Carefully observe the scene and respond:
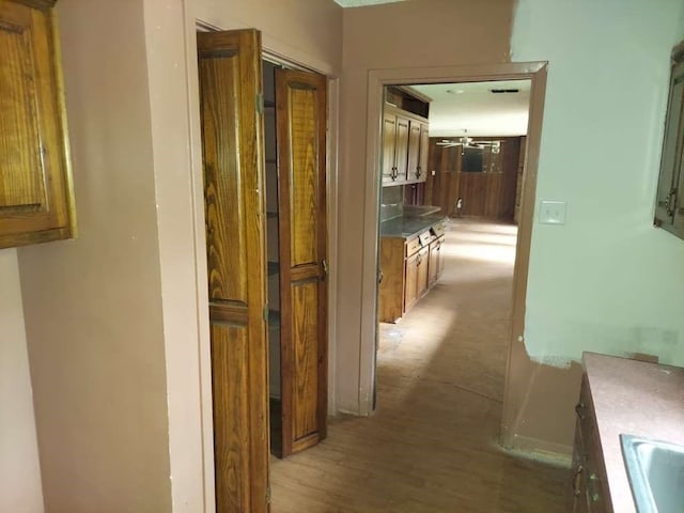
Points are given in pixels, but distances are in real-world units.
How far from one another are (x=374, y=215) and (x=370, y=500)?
148 cm

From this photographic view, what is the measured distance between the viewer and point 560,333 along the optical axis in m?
2.42

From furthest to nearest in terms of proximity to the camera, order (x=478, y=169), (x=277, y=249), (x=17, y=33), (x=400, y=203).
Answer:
(x=478, y=169)
(x=400, y=203)
(x=277, y=249)
(x=17, y=33)

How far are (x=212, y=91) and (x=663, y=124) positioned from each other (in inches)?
77.1

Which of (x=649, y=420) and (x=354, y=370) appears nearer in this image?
(x=649, y=420)

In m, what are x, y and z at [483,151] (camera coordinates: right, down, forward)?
(3.73, -2.78, 12.26)

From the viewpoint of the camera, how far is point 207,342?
1.66 meters

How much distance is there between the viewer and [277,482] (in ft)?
7.52

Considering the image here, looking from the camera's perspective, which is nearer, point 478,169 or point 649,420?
point 649,420

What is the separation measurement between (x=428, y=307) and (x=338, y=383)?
238 centimetres

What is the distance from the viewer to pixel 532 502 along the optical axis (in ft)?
7.14

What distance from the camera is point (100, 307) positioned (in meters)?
1.52

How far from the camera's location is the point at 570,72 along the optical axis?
7.23 feet

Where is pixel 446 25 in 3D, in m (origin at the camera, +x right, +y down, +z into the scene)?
(0.53, -1.19, 2.38)

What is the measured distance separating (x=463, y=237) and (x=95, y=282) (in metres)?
8.86

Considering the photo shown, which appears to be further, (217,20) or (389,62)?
(389,62)

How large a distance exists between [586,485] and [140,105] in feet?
5.83

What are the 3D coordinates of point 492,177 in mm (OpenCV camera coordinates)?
(3942, -2062, 12203)

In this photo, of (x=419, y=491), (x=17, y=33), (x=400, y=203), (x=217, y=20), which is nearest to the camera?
(x=17, y=33)

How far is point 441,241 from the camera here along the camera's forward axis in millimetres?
5953

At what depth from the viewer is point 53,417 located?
1.67m

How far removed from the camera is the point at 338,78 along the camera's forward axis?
8.54 feet

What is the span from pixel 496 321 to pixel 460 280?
5.25ft
